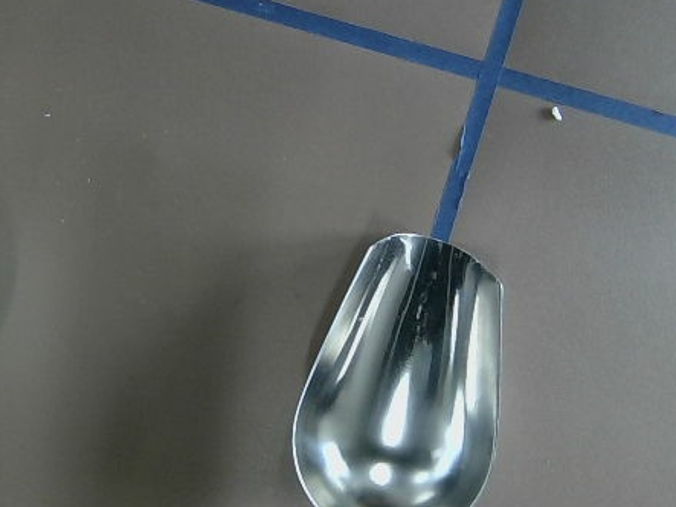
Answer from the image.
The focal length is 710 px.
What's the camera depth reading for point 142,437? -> 14.7 inches.
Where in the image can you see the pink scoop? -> No pink scoop in this image.
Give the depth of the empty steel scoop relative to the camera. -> 14.2 inches.
